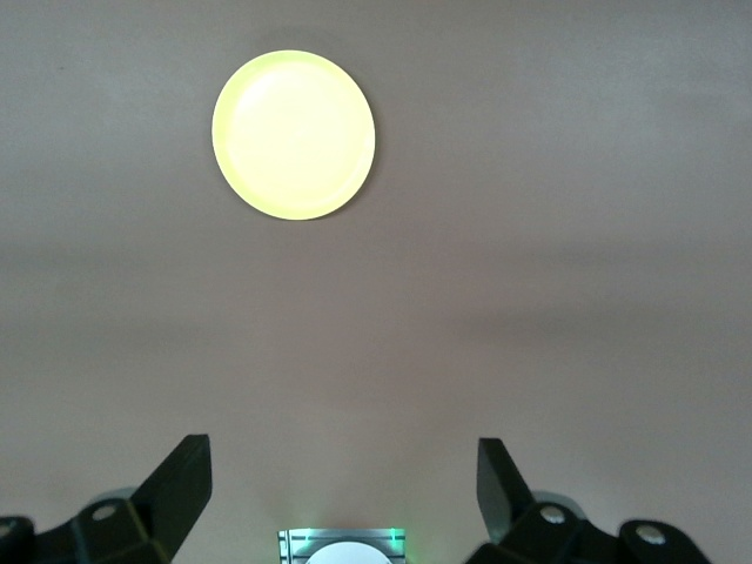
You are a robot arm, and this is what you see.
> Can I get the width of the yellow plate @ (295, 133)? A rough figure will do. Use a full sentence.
The breadth of the yellow plate @ (295, 133) is about 185 millimetres.
